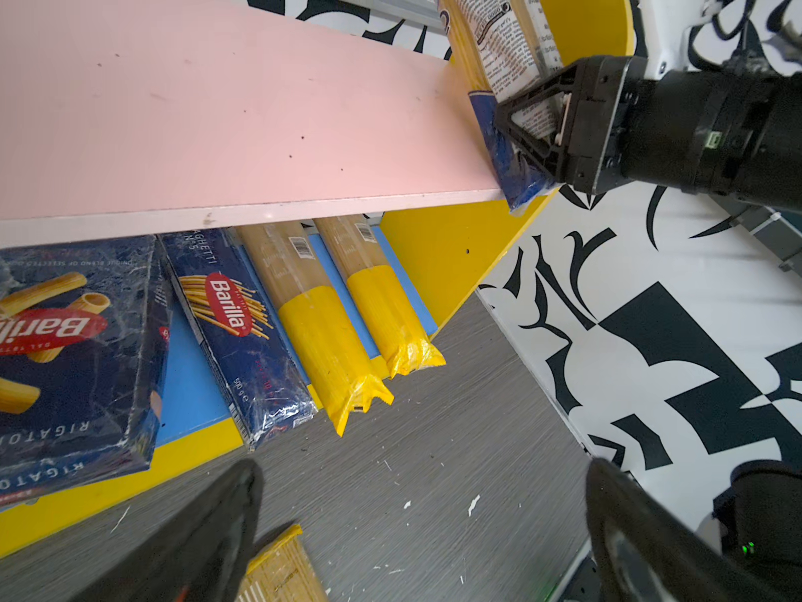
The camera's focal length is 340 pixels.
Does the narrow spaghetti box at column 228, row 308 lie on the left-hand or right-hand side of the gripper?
left
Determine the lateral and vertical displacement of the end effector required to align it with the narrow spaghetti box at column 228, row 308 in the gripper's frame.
7.7 inches to the left, 3.4 inches down
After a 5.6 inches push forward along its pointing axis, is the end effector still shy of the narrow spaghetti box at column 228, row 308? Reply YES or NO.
YES
